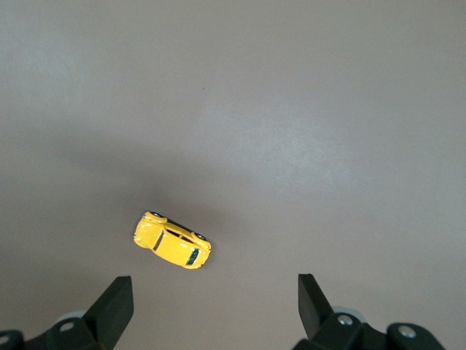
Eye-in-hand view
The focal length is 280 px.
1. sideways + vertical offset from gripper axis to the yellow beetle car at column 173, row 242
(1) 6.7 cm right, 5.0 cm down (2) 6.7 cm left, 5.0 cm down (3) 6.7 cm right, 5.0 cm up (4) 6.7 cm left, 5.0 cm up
(2)
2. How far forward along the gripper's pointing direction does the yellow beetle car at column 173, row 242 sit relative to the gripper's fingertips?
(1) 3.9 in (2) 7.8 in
(2)
